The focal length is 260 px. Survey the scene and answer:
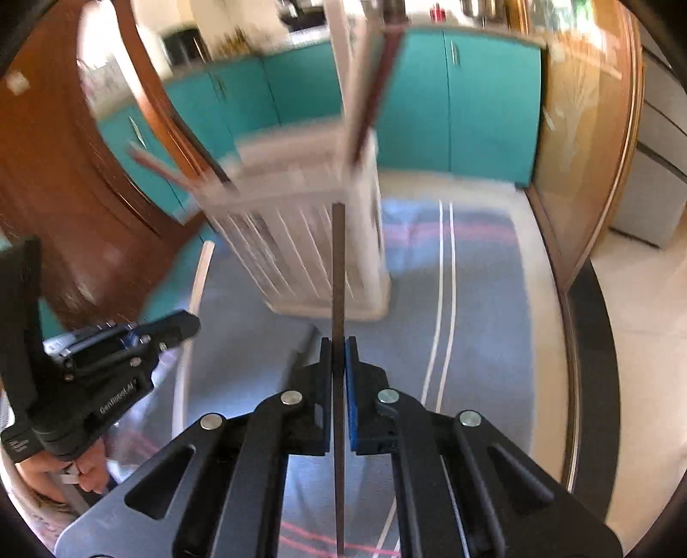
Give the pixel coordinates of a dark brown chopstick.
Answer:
[338, 266]

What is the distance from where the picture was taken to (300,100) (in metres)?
1.083

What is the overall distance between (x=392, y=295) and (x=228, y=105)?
1.066m

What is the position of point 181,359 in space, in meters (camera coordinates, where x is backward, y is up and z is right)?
(-0.259, -0.094, -0.185)

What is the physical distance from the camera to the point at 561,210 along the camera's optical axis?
0.705m

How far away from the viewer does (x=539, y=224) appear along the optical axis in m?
0.897

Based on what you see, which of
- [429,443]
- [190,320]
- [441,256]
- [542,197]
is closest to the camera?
[429,443]

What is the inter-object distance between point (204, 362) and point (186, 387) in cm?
3.7

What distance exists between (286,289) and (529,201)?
4.276 feet

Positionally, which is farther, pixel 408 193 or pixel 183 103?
pixel 408 193

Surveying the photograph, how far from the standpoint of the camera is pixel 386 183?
124.1 cm

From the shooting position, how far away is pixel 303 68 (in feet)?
3.095

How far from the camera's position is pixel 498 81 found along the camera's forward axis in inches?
28.54

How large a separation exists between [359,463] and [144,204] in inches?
13.77

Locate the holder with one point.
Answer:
(301, 241)

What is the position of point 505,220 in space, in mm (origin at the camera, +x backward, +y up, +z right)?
(-294, 77, 218)

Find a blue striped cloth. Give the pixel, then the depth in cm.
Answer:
(472, 301), 24.0 cm

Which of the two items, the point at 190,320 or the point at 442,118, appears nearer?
the point at 190,320

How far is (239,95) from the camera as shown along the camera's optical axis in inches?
34.88

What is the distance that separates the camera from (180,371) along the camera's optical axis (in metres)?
0.249
